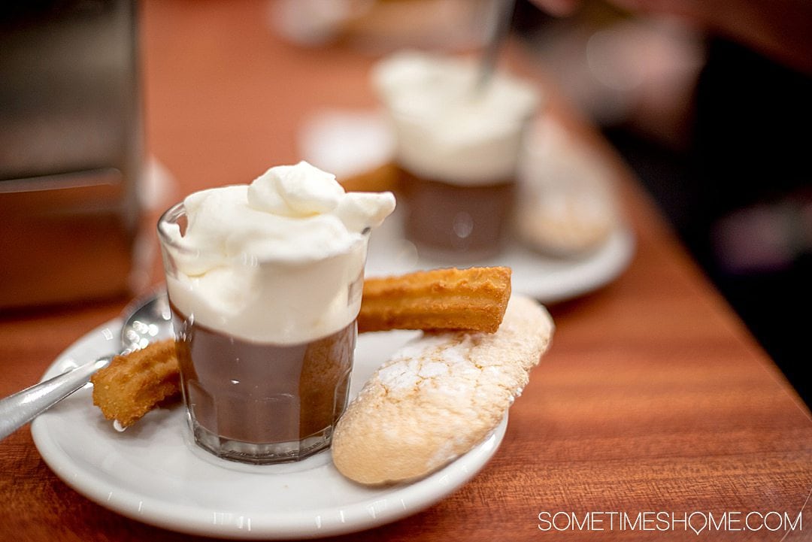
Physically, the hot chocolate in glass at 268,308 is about 89 millimeters in length.
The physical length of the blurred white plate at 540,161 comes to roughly 179 millimeters.
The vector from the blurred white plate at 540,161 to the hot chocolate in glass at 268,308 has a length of 313 millimeters.
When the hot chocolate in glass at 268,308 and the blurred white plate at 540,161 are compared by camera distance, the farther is the blurred white plate.
